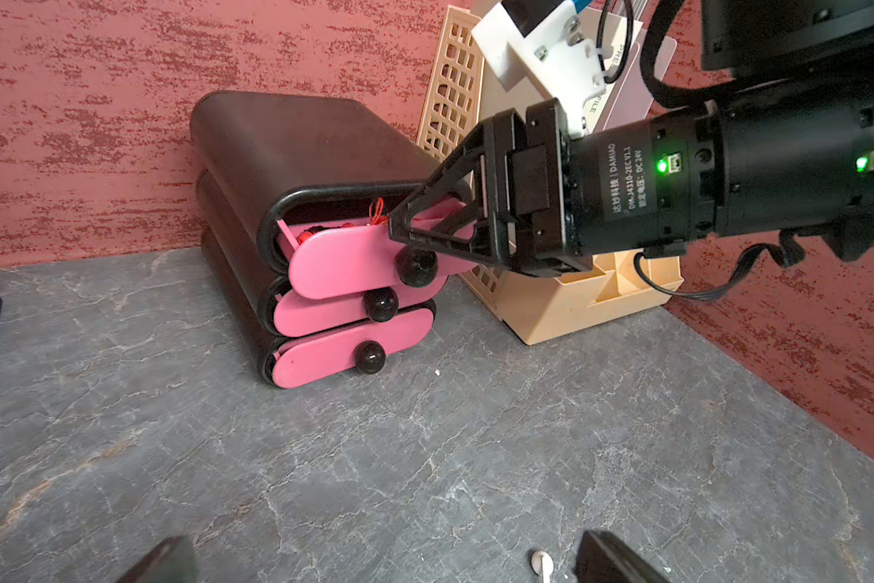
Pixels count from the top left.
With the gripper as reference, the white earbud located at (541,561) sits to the right.
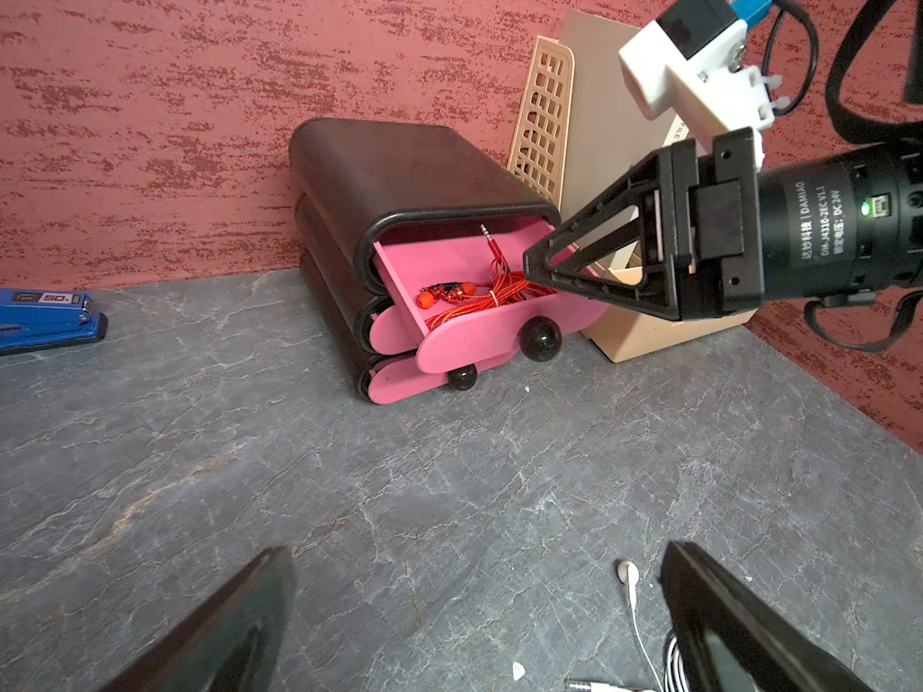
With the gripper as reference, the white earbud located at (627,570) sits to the right.
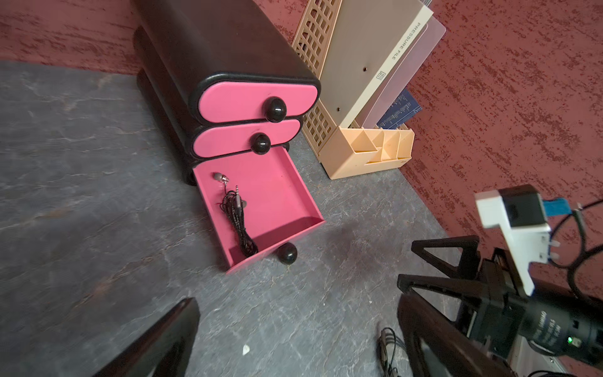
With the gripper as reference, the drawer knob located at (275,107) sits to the left.
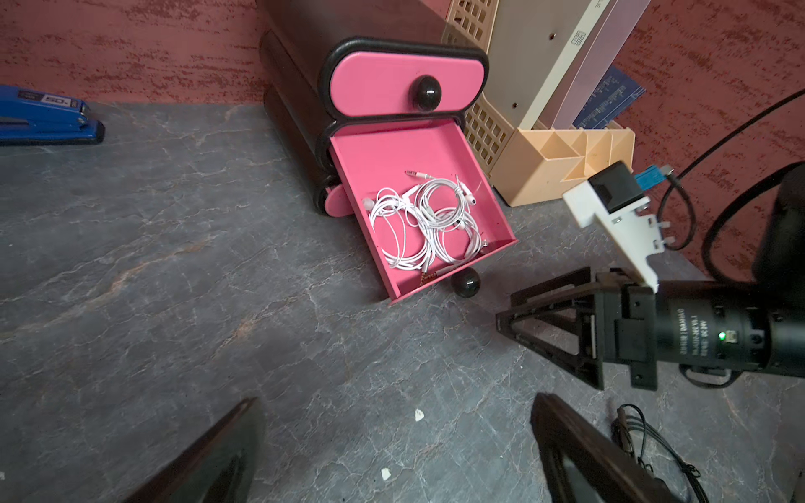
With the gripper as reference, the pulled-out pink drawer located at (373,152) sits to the left.
